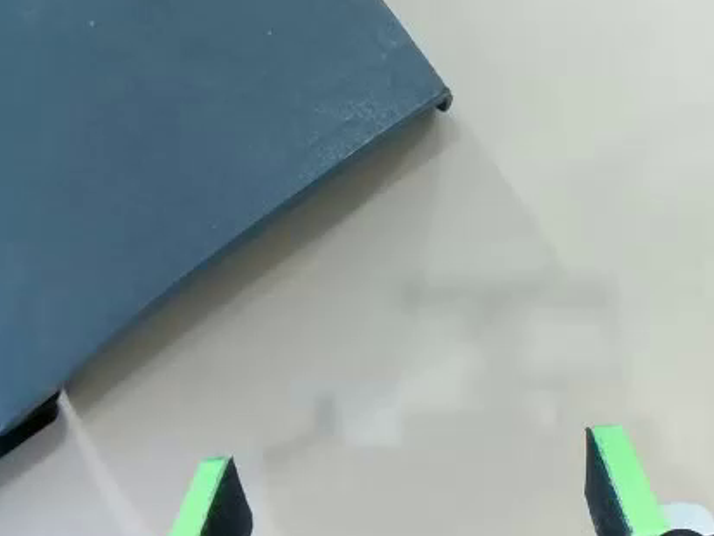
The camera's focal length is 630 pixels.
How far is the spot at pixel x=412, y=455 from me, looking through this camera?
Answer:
Around 24.1 cm.
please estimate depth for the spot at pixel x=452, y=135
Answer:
25.2 cm from the camera.
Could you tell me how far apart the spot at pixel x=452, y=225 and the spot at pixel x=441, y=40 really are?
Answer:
Estimated: 8.2 cm.
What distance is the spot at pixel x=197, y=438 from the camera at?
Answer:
Roughly 26.3 cm from the viewpoint.
